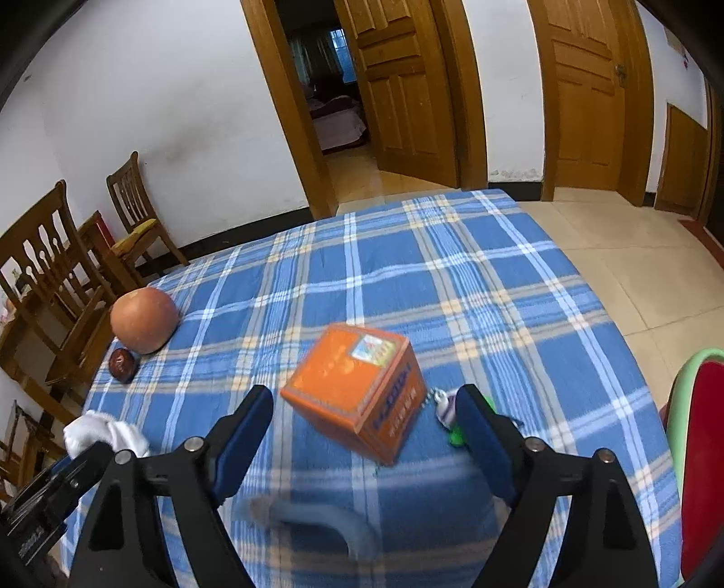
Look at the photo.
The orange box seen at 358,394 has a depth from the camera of 10 centimetres.
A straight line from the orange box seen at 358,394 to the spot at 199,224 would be 186 centimetres long.
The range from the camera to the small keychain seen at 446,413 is 13 centimetres.
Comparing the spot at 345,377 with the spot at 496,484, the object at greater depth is the spot at 345,377.
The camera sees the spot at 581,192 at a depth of 129 centimetres.
